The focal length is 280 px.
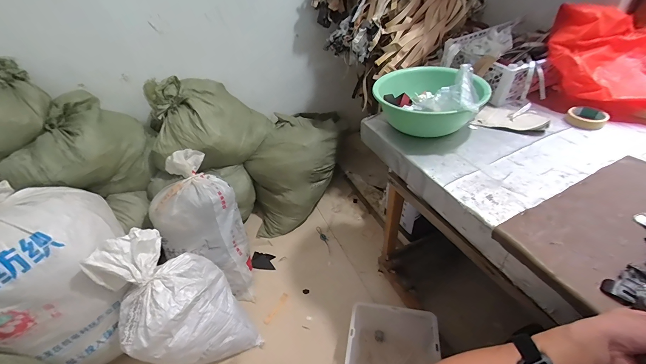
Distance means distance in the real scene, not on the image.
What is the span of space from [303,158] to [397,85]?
62.1 cm

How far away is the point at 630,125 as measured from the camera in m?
0.788

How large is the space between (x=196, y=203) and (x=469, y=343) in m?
1.281

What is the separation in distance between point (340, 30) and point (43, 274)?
1446mm

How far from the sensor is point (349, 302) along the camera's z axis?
3.958 feet

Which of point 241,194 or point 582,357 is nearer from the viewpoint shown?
point 582,357

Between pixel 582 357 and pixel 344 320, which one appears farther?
pixel 344 320

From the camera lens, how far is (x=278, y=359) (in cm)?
108.0

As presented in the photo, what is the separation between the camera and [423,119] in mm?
748

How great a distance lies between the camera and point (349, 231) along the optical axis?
151.8 cm

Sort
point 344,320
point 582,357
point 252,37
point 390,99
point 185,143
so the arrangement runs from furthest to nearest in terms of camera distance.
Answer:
point 252,37, point 185,143, point 344,320, point 390,99, point 582,357

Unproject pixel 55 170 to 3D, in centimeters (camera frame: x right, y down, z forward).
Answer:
(-101.6, -4.3, 106.6)

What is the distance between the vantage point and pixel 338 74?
164.2 cm

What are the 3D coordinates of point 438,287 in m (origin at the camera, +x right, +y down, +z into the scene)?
(0.519, 0.475, 1.262)

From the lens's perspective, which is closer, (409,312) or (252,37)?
(409,312)

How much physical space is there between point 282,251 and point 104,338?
755 millimetres

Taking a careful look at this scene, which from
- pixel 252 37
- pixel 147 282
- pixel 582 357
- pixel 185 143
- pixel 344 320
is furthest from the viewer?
pixel 252 37

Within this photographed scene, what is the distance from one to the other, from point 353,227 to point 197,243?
780mm

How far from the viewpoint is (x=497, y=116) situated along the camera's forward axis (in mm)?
883

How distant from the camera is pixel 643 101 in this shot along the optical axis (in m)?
0.762

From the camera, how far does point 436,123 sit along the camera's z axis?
0.775 meters

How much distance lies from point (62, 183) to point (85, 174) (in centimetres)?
7.8

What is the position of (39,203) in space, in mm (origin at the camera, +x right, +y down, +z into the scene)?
(-942, 70, 931)
